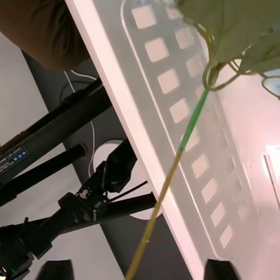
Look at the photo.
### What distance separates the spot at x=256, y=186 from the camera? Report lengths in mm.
278 mm.

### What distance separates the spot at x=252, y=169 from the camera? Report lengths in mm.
273 mm.

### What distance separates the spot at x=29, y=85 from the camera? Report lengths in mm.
1474 mm.

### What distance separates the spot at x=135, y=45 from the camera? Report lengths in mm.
194 mm.

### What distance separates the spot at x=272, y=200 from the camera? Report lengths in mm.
274 mm.

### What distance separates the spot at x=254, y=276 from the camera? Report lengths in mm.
263 mm.

